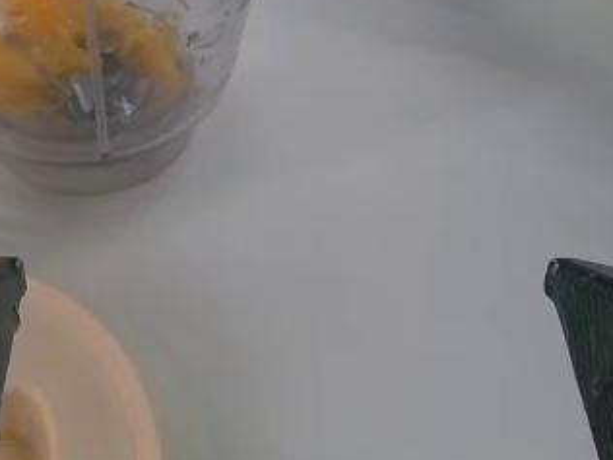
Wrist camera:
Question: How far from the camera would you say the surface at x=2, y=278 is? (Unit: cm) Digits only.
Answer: 8.8

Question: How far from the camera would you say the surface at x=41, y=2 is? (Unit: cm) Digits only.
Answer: 17.6

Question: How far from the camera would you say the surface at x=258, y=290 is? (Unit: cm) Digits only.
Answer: 22.6

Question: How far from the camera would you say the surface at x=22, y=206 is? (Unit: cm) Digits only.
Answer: 23.7

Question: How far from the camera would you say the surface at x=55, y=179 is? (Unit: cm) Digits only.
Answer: 23.4

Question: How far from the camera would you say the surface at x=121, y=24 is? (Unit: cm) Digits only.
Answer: 19.1

